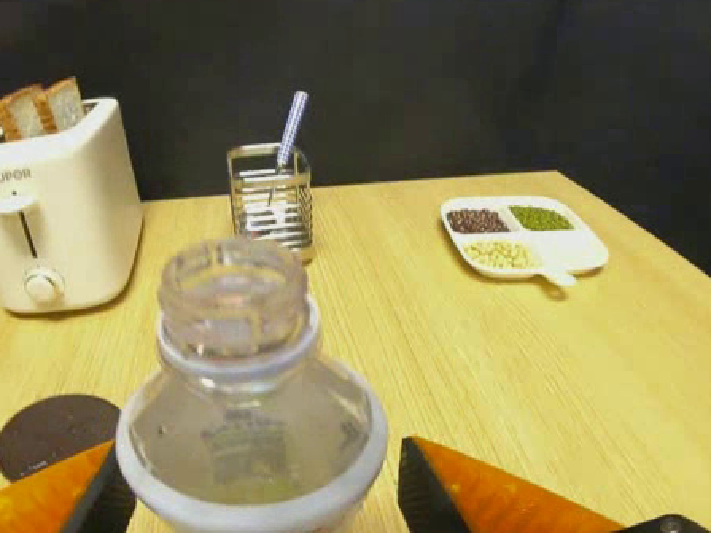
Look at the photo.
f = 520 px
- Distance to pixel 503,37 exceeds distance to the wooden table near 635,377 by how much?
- 10.4 in
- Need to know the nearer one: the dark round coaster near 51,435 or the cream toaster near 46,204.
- the dark round coaster
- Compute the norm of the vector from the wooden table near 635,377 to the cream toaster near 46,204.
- 17.1 in
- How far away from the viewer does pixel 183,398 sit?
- 3.9 in
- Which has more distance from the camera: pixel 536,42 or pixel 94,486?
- pixel 536,42
